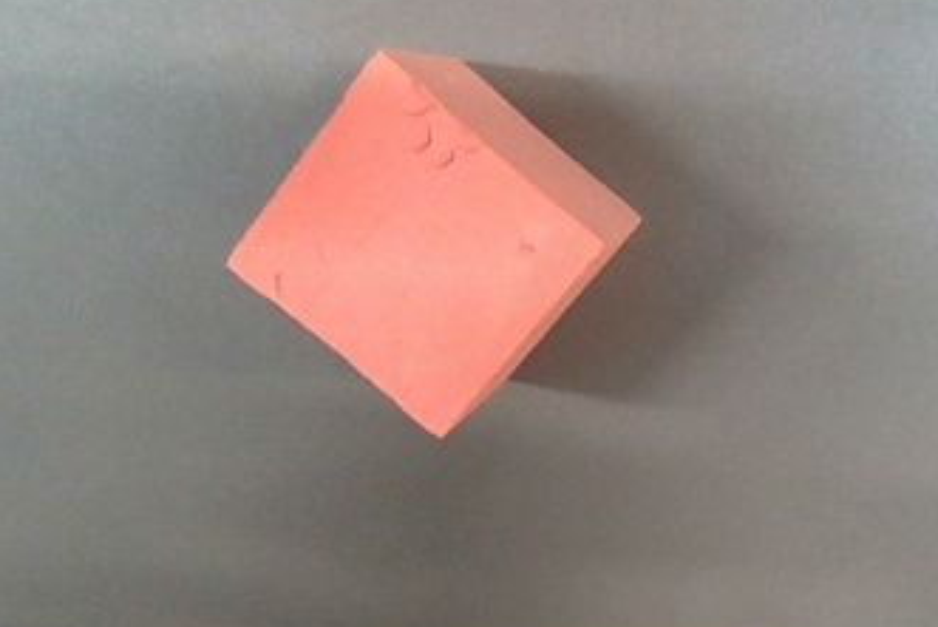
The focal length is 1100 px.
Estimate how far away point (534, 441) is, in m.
0.306
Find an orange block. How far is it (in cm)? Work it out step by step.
Pixel: (432, 234)
Opposite edges: (315, 139), (543, 330)
Size in the image = sqrt((543 - 315)^2 + (330 - 139)^2) = 297 px
True size ≈ 6.3 cm
Depth = focal length * true size / size in the image = 1100 * 6.3 / 297 = 23.3 cm
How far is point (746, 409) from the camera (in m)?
0.295
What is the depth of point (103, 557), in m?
0.337
